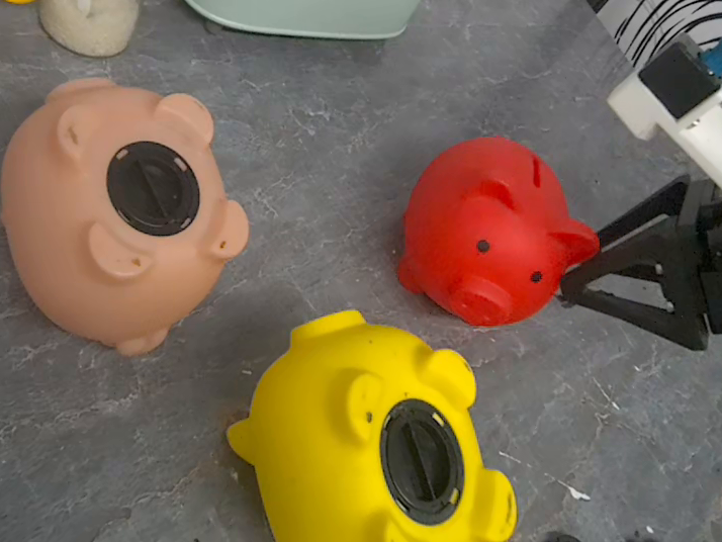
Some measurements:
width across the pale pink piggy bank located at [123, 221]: 108 millimetres
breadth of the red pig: 106 millimetres
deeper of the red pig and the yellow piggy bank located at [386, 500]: The red pig
